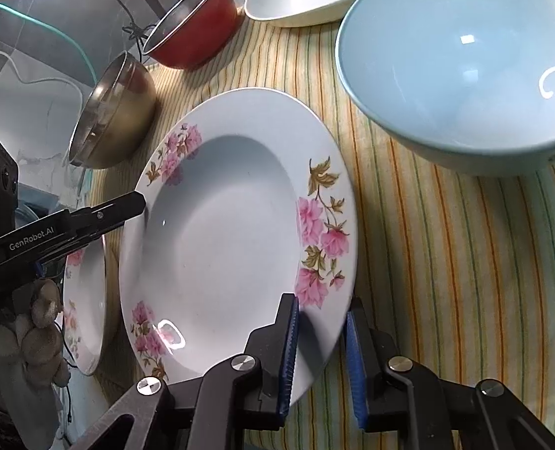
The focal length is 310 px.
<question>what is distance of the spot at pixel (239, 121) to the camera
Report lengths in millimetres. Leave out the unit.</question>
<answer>173</answer>
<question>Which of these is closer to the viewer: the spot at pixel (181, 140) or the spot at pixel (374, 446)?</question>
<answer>spot at pixel (374, 446)</answer>
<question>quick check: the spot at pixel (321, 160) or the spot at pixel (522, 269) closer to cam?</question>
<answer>spot at pixel (522, 269)</answer>
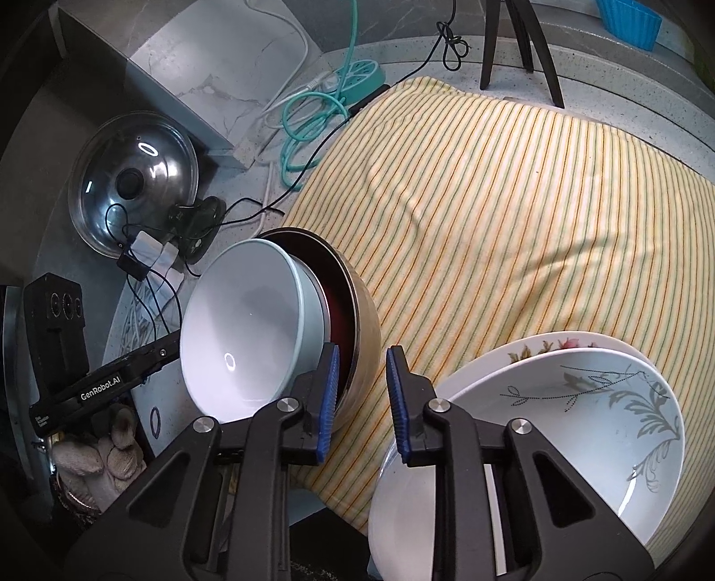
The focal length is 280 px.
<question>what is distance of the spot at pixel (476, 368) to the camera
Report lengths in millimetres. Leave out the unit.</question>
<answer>138</answer>
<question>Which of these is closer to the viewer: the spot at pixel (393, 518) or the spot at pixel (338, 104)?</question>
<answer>spot at pixel (393, 518)</answer>
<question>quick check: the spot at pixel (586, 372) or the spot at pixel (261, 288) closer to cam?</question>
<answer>spot at pixel (586, 372)</answer>
